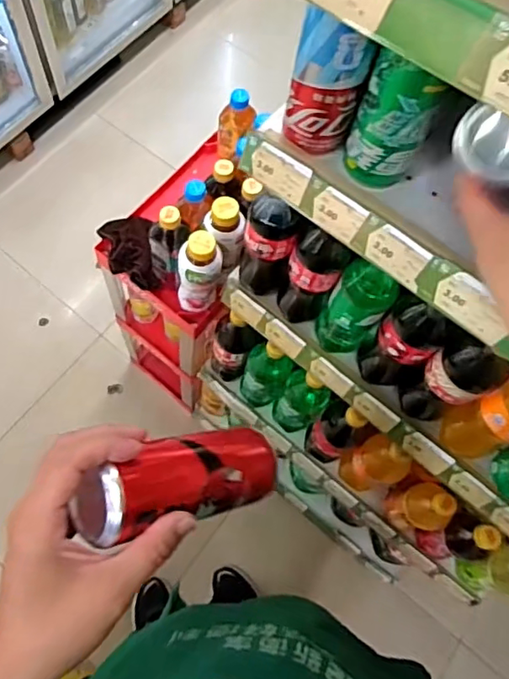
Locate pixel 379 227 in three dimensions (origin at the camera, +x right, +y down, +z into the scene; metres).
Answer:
(0.104, -0.096, 0.471)

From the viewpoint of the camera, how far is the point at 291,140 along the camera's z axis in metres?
0.473

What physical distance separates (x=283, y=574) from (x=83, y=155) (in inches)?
58.82

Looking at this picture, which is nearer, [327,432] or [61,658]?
[61,658]

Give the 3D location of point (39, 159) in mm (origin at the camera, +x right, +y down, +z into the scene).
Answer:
(-766, -643, 1862)

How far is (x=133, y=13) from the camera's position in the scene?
6.666 feet

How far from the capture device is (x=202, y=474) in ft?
1.233

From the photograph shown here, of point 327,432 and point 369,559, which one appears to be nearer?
point 327,432

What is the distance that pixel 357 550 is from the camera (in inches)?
55.54

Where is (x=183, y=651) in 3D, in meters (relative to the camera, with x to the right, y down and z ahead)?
(-0.059, 0.248, 0.480)

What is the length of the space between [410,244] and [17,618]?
14.87 inches

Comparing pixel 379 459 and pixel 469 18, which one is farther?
pixel 379 459

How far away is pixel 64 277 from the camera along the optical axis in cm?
190.2

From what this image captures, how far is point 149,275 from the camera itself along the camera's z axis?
3.104 ft

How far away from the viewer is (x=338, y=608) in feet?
5.256

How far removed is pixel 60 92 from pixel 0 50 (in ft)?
0.751

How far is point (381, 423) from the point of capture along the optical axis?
77.1cm

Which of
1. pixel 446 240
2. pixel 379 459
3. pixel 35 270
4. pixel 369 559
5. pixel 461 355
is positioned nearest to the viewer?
pixel 446 240

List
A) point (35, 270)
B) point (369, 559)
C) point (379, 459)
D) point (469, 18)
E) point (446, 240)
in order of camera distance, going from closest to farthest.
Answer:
point (469, 18)
point (446, 240)
point (379, 459)
point (369, 559)
point (35, 270)

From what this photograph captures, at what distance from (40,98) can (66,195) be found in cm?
34.0

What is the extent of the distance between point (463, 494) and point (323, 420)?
232mm

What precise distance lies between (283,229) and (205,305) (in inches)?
13.16

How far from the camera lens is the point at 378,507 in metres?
1.013
